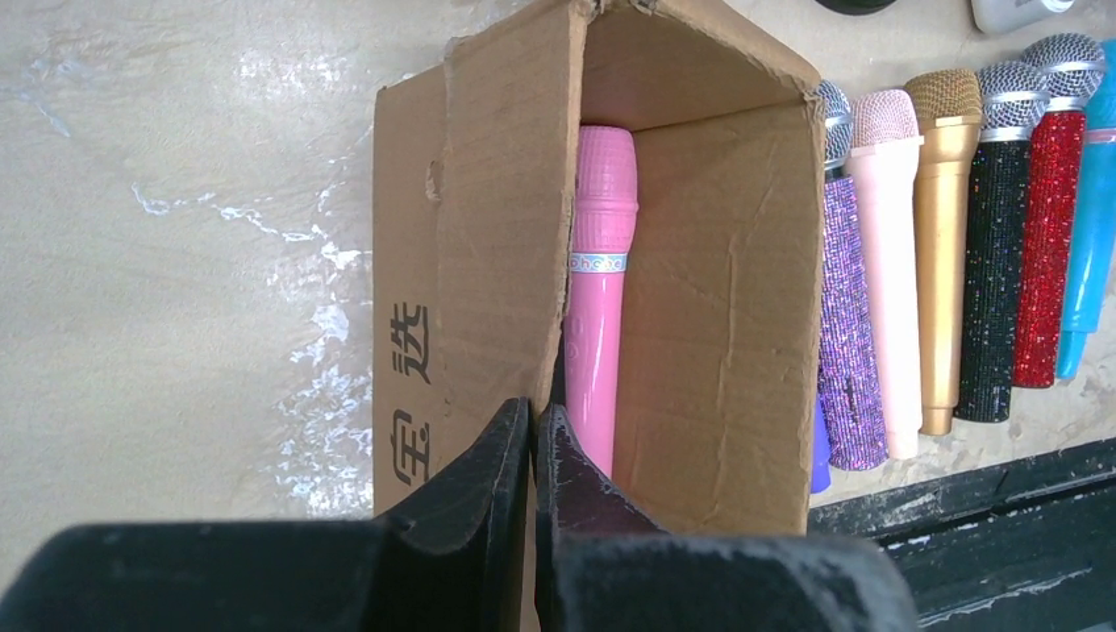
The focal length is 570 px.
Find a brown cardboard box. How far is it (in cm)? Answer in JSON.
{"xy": [663, 69], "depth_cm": 19.8}
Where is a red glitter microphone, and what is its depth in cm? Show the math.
Location: (1067, 53)
Edge pixels: (1057, 350), (1063, 35)
Apparent size = √((1063 - 1057)² + (350 - 35)²) = 315 px
Physical size ≈ 20.5 cm
Depth = focal length × physical size / apparent size = 570 × 20.5 / 315 = 37.1 cm
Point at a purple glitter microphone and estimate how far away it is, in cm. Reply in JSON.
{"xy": [850, 398], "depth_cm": 34.5}
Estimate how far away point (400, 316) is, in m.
0.22
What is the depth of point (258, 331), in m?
0.29
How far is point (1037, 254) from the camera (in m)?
0.38
